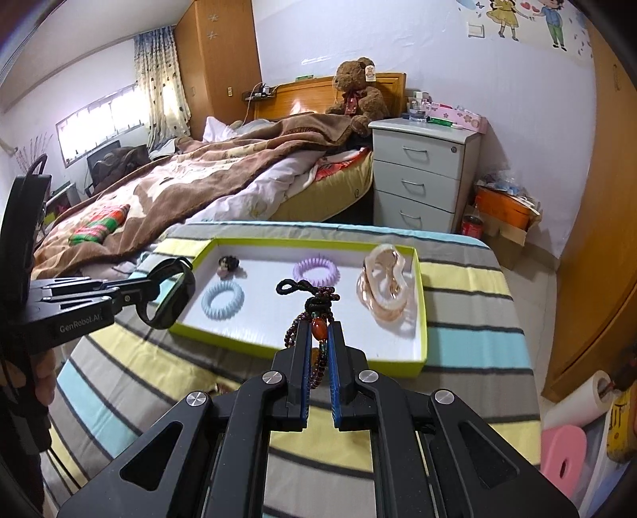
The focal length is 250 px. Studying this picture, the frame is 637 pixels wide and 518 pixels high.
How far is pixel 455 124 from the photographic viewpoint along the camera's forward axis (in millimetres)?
811

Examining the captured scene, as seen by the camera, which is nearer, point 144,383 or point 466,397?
point 466,397

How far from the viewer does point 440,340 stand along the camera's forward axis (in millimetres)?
213

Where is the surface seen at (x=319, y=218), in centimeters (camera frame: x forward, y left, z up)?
(93.0, -1.2, 18.9)

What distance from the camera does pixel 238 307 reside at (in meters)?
0.269

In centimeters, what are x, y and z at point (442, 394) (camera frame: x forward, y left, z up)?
(6.2, -3.9, -4.0)

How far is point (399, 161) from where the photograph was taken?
0.874 meters

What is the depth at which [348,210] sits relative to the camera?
1.183 m

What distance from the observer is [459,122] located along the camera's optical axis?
32.21 inches

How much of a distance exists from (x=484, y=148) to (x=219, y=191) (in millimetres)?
1223

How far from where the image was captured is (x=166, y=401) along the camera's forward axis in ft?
0.599

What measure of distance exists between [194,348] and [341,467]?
0.187 metres

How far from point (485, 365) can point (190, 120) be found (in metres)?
2.949

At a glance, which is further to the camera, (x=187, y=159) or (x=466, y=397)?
(x=187, y=159)

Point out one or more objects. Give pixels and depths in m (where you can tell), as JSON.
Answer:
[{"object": "dark beaded bracelet", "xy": [315, 307]}, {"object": "black smart band", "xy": [175, 295]}, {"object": "blue coil hair tie", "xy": [222, 300]}, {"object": "pink bead", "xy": [223, 272], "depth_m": 0.306}, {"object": "striped cloth", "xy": [470, 319], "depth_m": 0.224}, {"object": "purple coil hair tie", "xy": [317, 270]}]

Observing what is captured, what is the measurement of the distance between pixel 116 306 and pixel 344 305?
21.7 cm

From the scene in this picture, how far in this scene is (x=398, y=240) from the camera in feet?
1.115
